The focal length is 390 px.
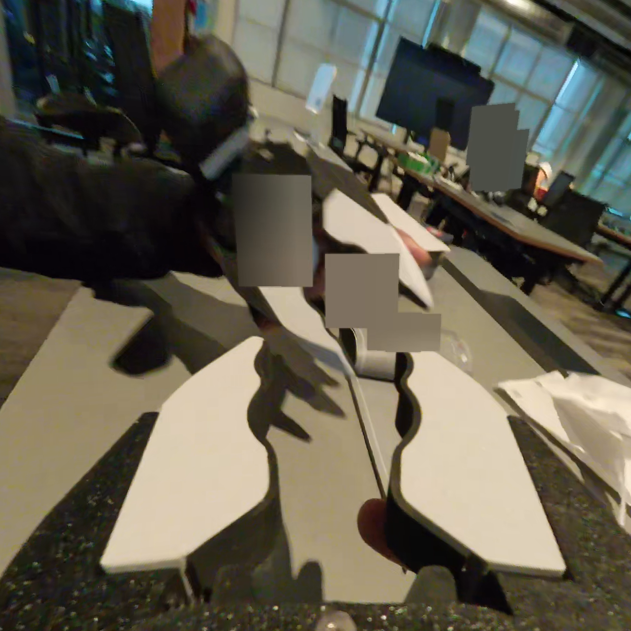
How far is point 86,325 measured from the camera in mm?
332

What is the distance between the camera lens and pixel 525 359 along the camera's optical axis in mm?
525

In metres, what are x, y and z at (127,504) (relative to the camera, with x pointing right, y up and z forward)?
(-0.034, -0.035, 0.068)

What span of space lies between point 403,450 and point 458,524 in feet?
0.063

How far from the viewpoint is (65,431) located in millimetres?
237

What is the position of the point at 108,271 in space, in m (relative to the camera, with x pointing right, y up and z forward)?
(-0.170, 0.031, 0.340)

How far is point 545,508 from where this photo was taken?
0.064 metres

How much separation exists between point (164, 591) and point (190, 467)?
0.080 ft

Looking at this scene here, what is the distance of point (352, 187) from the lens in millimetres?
259

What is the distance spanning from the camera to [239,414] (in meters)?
0.090

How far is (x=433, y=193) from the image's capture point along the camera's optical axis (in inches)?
142.13

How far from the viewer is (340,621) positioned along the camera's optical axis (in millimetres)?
46

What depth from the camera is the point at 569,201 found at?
314.2 cm

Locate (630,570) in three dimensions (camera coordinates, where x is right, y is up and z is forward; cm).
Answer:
(5.1, -4.1, 5.4)
